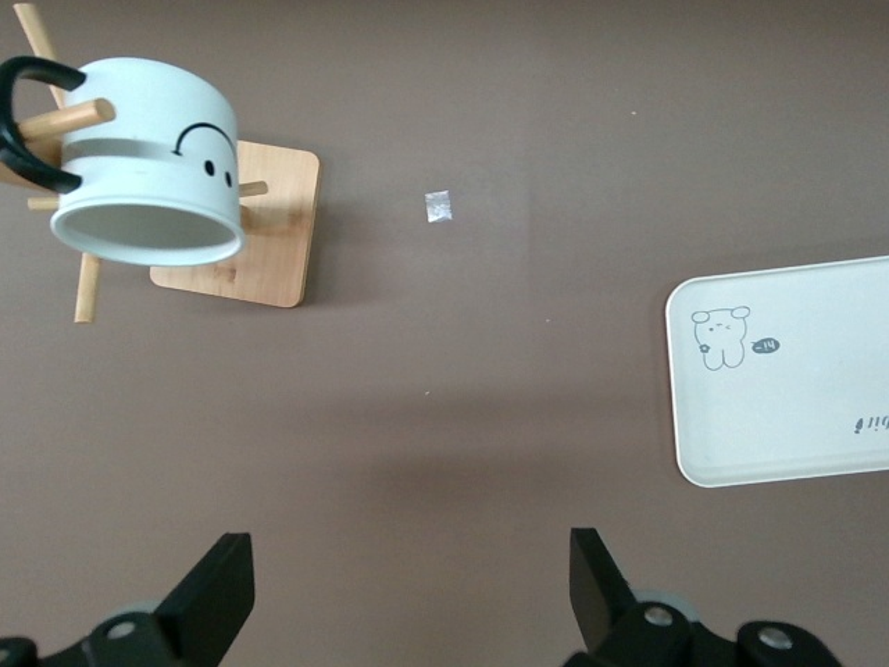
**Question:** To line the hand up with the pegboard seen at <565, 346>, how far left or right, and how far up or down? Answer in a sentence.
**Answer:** The camera can't see the pegboard from here.

**Question:** Is the small white scrap seen at <441, 207> higher or lower than the gripper's aim point in the wrist camera, and by what distance? Tell me briefly.
**Answer:** Roughly 162 millimetres up.

